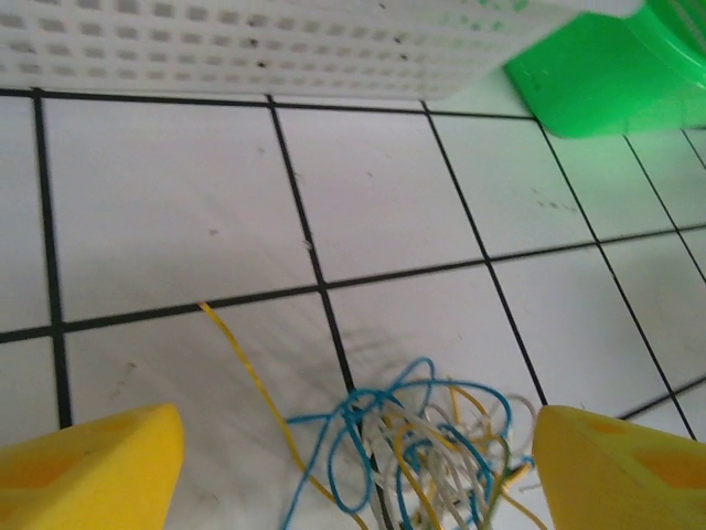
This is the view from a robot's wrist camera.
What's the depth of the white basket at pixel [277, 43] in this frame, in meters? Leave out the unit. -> 0.172
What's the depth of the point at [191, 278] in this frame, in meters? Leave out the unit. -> 0.172
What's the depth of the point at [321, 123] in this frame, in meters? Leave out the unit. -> 0.231
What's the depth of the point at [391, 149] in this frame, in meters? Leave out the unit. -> 0.243
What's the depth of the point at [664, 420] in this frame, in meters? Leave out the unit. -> 0.246
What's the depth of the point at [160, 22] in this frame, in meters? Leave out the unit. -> 0.146
